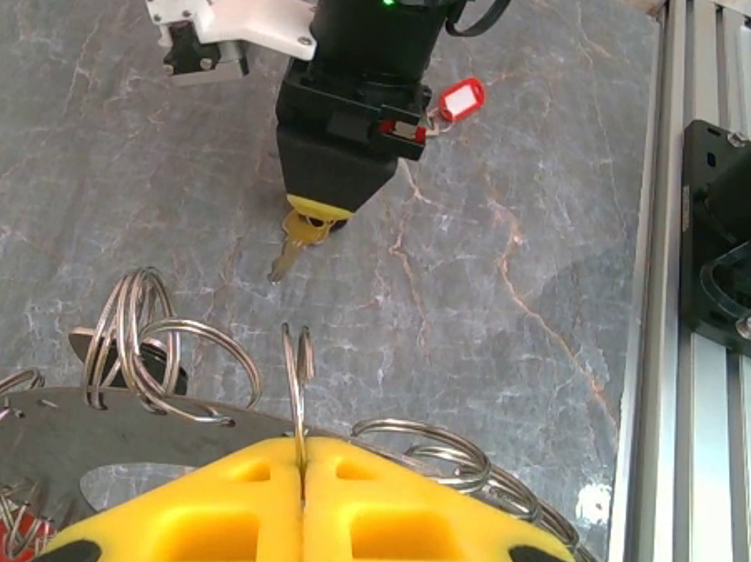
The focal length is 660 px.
**Question:** if the hand moves 30 cm straight ahead, does it still fall short of the red tag @ (466, 94)
(Y/N)
**Answer:** Y.

**Question:** Is the red tag @ (466, 94) leftward or rightward of the gripper?
**Answer:** Confirmed: right.

**Question:** Compute the depth of the key @ (304, 230) in camera coordinates.
**Answer:** That's 34.8 cm.

